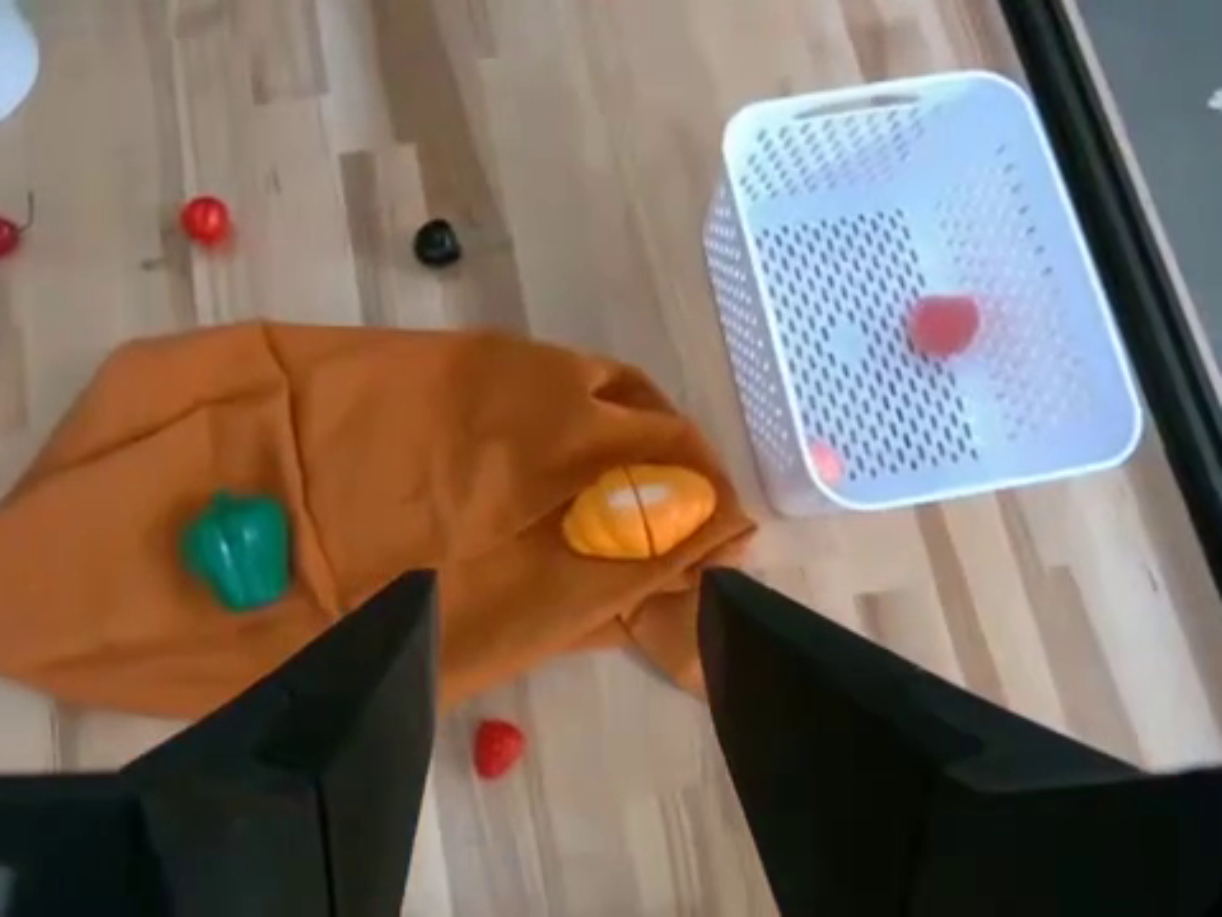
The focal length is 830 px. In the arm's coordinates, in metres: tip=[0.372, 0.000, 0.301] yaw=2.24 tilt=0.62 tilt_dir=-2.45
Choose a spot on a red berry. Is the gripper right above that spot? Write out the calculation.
Red berry: pixel (500, 739)
Where the gripper would land: (537, 661)
Offset right in the image ≈ -0.017 m
Offset up in the image ≈ -0.036 m
Image right, in the arm's axes = (cos(yaw), sin(yaw)) = (cos(2.24), sin(2.24)) = (-0.620, 0.784)
Image up, in the arm's axes = (-sin(yaw), cos(yaw)) = (-0.784, -0.620)
Move = offset right × image right + offset up × image up = -0.017 × (-0.620, 0.784) + (-0.036) × (-0.784, -0.620) = (0.039, 0.009) m
Target = tip + move = (0.372, 0.000) + (0.039, 0.009) = (0.411, 0.009) m
Distance to move = √(0.039² + 0.009²) = 0.040 m
Lined up (within 0.02 m)? 0.040 ≥ 0.02, so no
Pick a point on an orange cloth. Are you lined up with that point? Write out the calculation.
Orange cloth: pixel (426, 436)
Where the gripper would land: (537, 661)
Offset right in the image ≈ -0.057 m
Offset up in the image ≈ 0.112 m
Image right, in the arm's axes = (cos(yaw), sin(yaw)) = (cos(2.24), sin(2.24)) = (-0.620, 0.784)
Image up, in the arm's axes = (-sin(yaw), cos(yaw)) = (-0.784, -0.620)
Move = offset right × image right + offset up × image up = -0.057 × (-0.620, 0.784) + 0.112 × (-0.784, -0.620) = (-0.052, -0.114) m
Target = tip + move = (0.372, 0.000) + (-0.052, -0.114) = (0.320, -0.114) m
Distance to move = √((-0.052)² + (-0.114)²) = 0.125 m
Lined up (within 0.02 m)? 0.125 ≥ 0.02, so no
